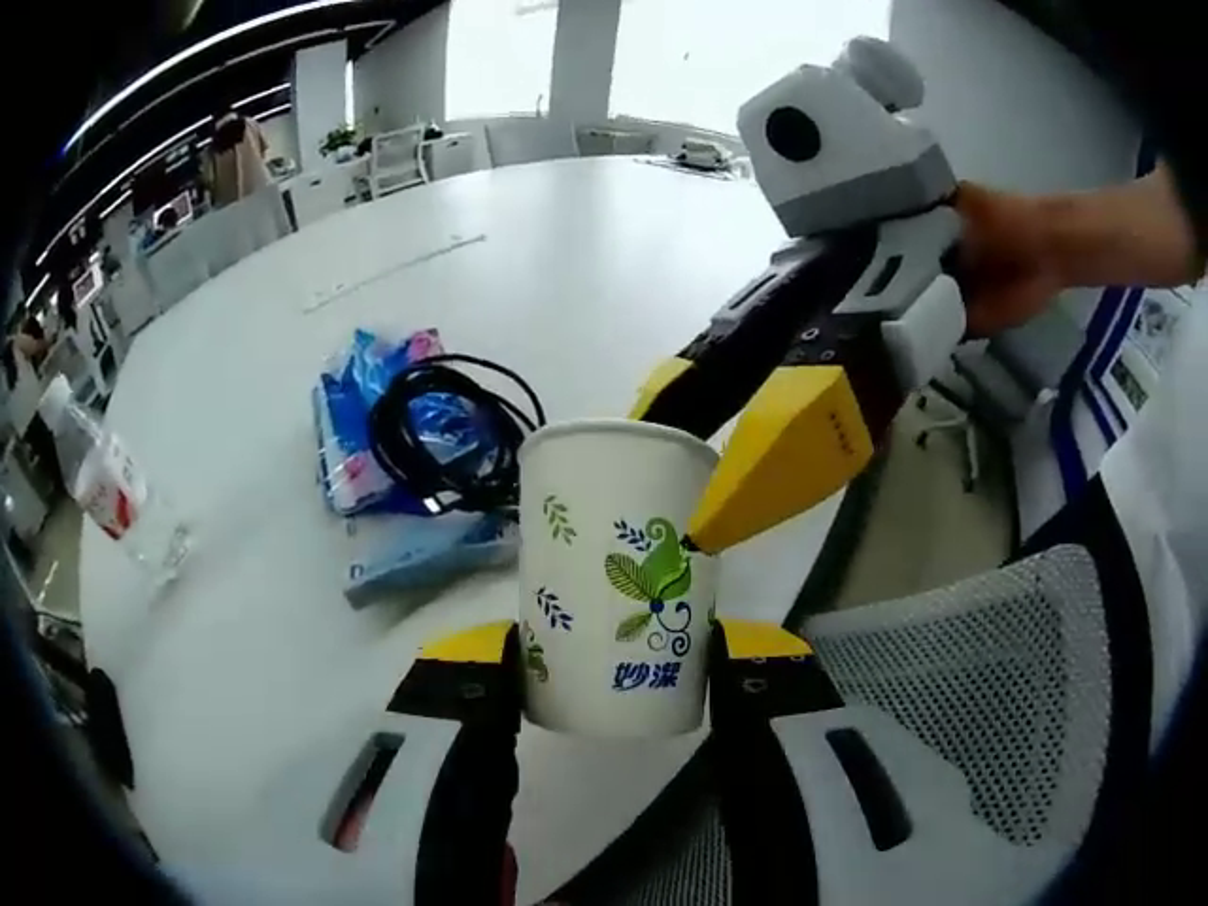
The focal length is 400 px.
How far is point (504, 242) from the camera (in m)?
0.501
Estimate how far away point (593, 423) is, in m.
0.099
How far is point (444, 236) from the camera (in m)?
0.519
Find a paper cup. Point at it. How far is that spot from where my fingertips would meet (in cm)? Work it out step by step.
Where the fingertips would meet: at (608, 604), depth: about 12.4 cm
Paper cup: at (614, 595), depth: about 8.7 cm
Forward = object depth - fingertip depth = 8.7 - 12.4 = -3.7 cm
Right of the fingertips: about 0.2 cm
Down from the fingertips: about -1.7 cm
Total distance = sqrt(forward^2 + right^2 + down^2) = sqrt((-3.7)^2 + 0.2^2 + (-1.7)^2) = 4.1 cm
